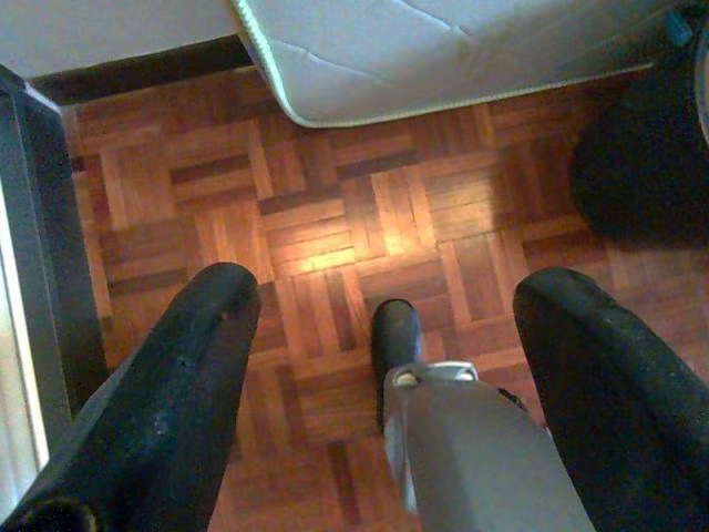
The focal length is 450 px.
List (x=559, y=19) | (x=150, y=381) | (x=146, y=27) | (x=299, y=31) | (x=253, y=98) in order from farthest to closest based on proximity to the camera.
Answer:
(x=253, y=98) → (x=146, y=27) → (x=559, y=19) → (x=299, y=31) → (x=150, y=381)

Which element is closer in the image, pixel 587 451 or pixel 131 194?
pixel 587 451

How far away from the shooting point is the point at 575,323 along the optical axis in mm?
78

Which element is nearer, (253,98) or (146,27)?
(146,27)

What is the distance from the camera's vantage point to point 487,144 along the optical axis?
0.653m

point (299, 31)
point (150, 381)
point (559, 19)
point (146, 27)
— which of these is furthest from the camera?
point (146, 27)

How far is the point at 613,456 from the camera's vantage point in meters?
0.068

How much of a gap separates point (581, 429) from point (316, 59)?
1.498 ft

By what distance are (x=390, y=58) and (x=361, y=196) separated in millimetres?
211

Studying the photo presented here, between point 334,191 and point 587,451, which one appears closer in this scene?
point 587,451

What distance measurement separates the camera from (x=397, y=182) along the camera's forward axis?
654 mm

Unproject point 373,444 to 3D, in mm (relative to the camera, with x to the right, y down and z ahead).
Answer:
(27, 255, 637)

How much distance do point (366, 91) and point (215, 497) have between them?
555mm

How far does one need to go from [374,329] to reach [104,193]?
1.462ft

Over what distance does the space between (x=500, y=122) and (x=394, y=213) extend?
202mm

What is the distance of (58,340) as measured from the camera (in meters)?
0.595

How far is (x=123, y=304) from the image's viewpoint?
65.9cm

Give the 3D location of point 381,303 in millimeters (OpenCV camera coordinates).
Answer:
(38, 55, 651)

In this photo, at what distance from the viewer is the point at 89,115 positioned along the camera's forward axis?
2.216ft

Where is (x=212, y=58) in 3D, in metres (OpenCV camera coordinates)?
(-0.204, -0.295, 0.645)

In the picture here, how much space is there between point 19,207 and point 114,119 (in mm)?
189

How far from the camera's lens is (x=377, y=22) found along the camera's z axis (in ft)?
1.375

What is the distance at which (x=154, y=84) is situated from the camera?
67.1cm
